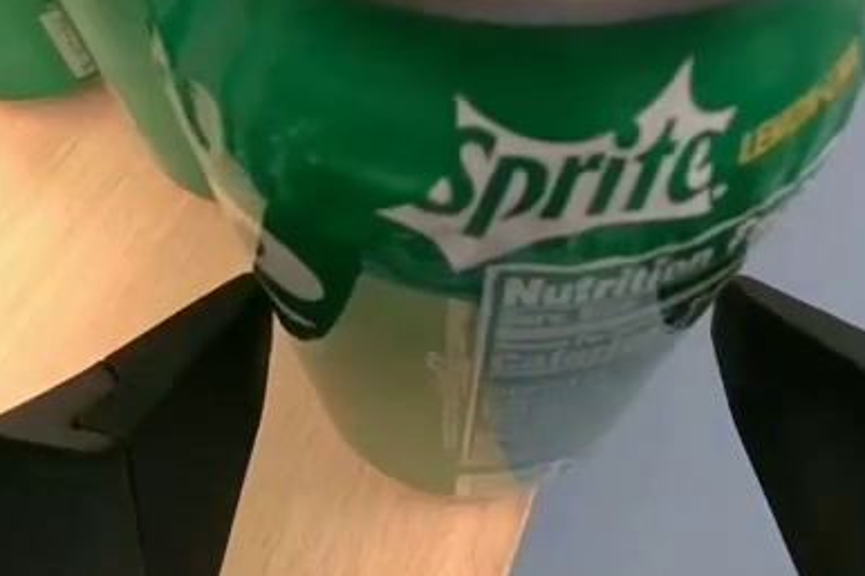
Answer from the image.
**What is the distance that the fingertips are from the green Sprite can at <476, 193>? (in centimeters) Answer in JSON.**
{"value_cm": 5.2}

